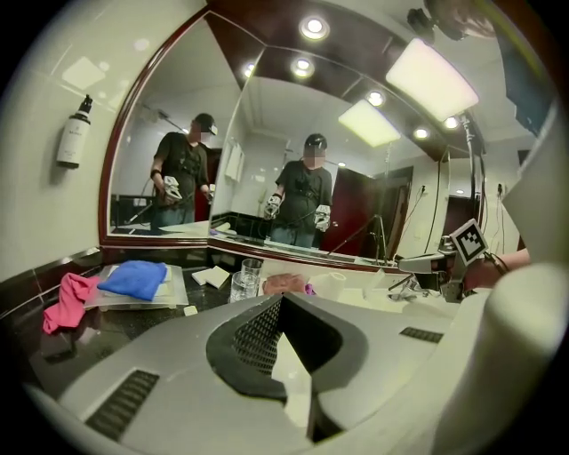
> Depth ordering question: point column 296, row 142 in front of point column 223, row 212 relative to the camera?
Nope.
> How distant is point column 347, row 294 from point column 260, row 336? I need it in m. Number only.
0.61
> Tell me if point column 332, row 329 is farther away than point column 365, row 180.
Nope.
